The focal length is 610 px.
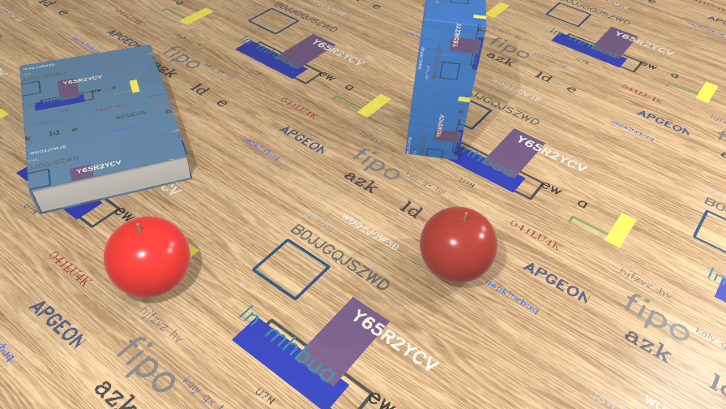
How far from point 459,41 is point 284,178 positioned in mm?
242

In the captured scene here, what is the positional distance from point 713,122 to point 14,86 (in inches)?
36.01

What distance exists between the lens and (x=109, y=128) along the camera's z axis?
68.8 cm

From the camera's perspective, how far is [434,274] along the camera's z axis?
596 mm

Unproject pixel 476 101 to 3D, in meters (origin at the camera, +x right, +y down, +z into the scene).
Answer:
(0.152, -0.138, 0.819)

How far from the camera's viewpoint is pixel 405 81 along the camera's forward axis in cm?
84.1

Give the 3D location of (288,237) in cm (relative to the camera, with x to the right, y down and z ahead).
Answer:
(-7.7, 3.4, 63.8)

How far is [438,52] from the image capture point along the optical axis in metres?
0.633

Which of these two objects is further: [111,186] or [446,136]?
[446,136]

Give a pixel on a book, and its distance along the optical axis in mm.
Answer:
(99, 128), 687 mm

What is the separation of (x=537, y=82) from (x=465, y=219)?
1.223 feet

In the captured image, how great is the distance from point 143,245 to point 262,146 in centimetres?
23.7

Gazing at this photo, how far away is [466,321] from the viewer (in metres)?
0.578

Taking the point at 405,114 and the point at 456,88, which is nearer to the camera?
the point at 456,88

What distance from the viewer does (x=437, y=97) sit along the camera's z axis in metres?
0.674

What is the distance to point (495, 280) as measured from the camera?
613 millimetres

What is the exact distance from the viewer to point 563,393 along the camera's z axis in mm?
532

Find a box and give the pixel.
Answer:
(445,75)

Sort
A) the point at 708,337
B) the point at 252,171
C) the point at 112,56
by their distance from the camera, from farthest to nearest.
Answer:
the point at 112,56, the point at 252,171, the point at 708,337
